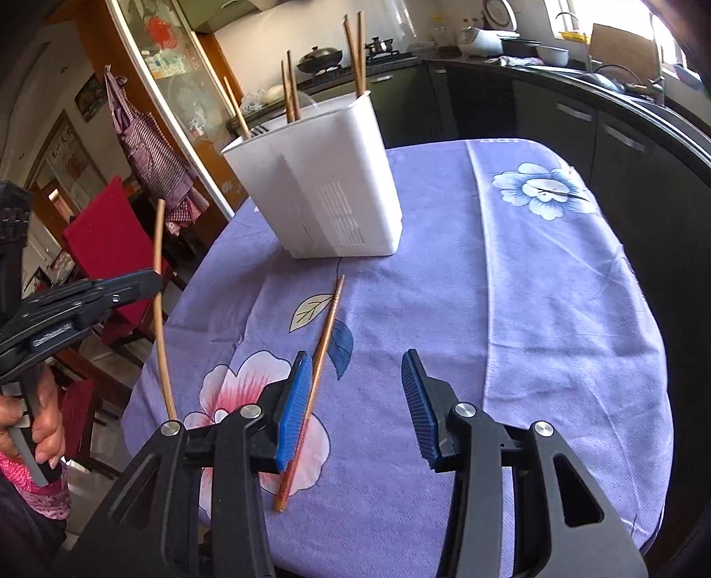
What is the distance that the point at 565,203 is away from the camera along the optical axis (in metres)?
0.244

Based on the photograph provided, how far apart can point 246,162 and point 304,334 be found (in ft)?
0.562

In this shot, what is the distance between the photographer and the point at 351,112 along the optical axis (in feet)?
0.541

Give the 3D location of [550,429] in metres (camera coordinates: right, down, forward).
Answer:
(0.061, 0.042, 0.061)

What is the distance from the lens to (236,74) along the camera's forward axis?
1.482 m

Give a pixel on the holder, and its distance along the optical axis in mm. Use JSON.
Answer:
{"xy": [320, 191], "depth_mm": 231}

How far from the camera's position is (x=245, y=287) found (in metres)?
0.330

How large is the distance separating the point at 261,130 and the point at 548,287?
1.049 feet

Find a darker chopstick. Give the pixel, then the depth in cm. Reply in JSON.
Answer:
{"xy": [327, 329], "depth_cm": 24.3}

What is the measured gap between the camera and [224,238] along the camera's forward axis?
1.466ft

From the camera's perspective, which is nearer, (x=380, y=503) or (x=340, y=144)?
(x=380, y=503)

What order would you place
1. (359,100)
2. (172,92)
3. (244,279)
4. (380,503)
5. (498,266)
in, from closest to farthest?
1. (380,503)
2. (359,100)
3. (498,266)
4. (244,279)
5. (172,92)

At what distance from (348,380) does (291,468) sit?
86 millimetres

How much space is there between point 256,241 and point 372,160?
256mm

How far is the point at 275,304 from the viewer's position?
29.0 cm

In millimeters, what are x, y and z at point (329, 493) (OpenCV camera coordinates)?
(-16, 141, 155)

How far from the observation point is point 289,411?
8.1 cm

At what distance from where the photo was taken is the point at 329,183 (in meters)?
0.221

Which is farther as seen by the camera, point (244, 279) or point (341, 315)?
point (244, 279)
